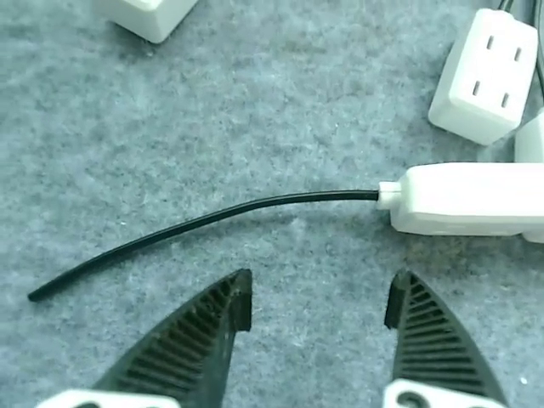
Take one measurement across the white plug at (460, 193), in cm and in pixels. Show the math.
Real size ≈ 2.6 cm
Edges: (460, 234), (461, 162)
Size in the image = √((461 - 460)² + (234 - 162)²) = 72 px
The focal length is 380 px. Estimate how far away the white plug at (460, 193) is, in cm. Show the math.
Distance = focal length · real size / size in the image = 380 · 2.6 / 72 = 13.7 cm
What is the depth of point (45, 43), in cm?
16.0
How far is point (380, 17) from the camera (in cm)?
17.3
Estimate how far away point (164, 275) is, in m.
0.14
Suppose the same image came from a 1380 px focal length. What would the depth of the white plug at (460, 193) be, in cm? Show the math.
Distance = focal length · real size / size in the image = 1380 · 2.6 / 72 = 49.8 cm
